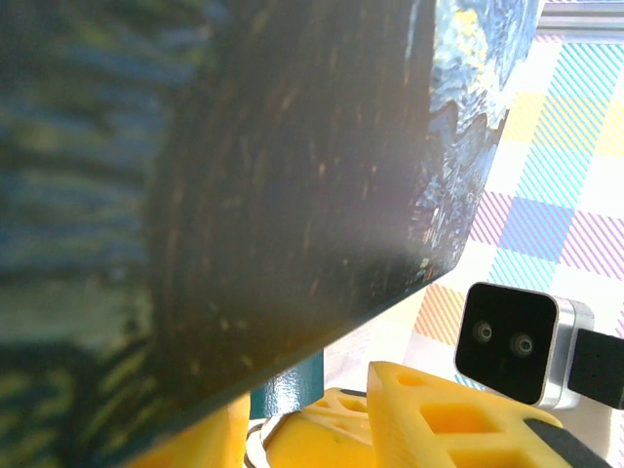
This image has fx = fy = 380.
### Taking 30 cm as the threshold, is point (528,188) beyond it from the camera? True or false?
true

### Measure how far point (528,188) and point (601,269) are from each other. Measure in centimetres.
About 15.6 cm.

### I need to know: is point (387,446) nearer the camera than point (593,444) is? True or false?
true

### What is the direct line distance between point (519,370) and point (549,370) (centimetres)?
Approximately 1.2 cm.

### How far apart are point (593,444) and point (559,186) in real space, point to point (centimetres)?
approx 57.0 cm

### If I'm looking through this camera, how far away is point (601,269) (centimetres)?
The depth is 55.4 cm.

